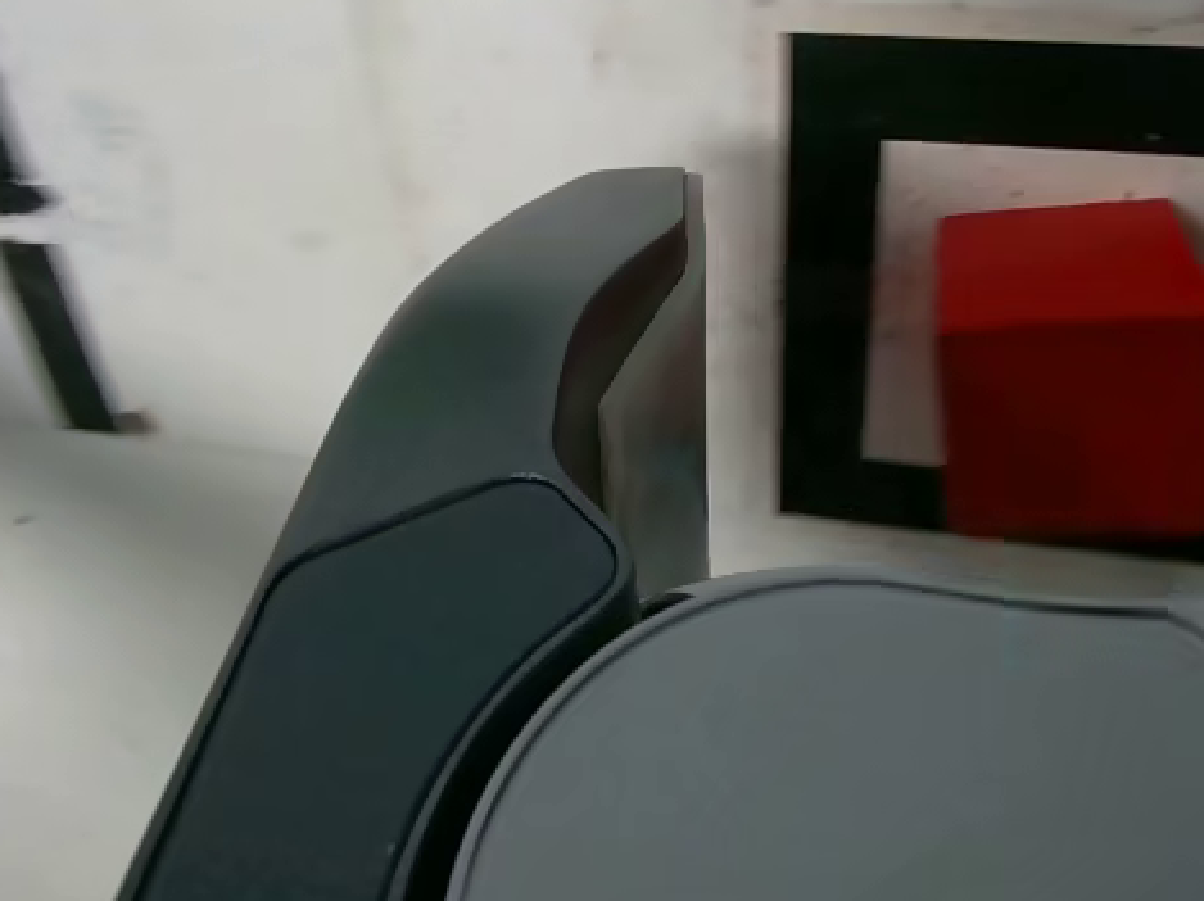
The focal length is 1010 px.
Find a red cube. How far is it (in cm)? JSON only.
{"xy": [1076, 311], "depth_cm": 14.2}
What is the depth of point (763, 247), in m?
0.188
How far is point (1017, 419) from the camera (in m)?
0.149
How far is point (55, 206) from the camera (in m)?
0.226
